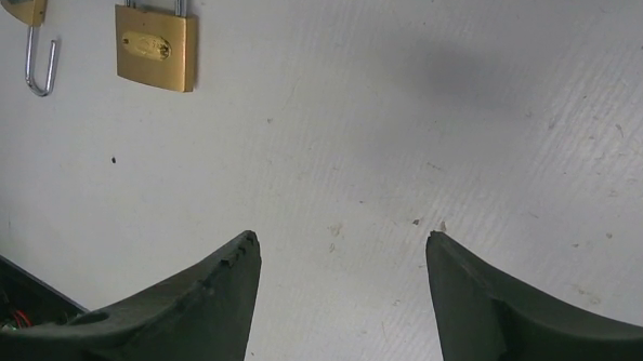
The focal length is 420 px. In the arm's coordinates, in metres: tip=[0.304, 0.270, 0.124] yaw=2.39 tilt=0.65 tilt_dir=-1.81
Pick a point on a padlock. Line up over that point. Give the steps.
Padlock: pixel (157, 41)
Going straight down, the gripper lands at: (409, 166)
Error right in the image ≈ -0.158 m
Error up in the image ≈ 0.068 m
Image right, in the arm's axes = (cos(yaw), sin(yaw)) = (cos(2.39), sin(2.39)) = (-0.731, 0.683)
Image up, in the arm's axes = (-sin(yaw), cos(yaw)) = (-0.683, -0.731)
Move = error right × image right + error up × image up = -0.158 × (-0.731, 0.683) + 0.068 × (-0.683, -0.731) = (0.069, -0.158) m
New position = tip + move = (0.304, 0.270) + (0.069, -0.158) = (0.373, 0.112) m
Distance to move = √(0.069² + (-0.158)²) = 0.172 m
Lined up before moving (within 0.02 m)? 0.172 ≥ 0.02, so no
